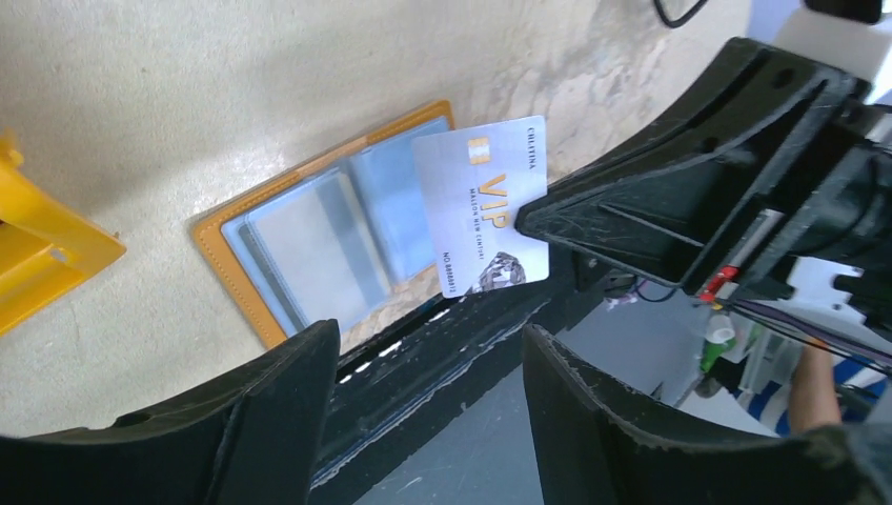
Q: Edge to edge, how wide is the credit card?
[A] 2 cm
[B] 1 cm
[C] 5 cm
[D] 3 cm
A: C
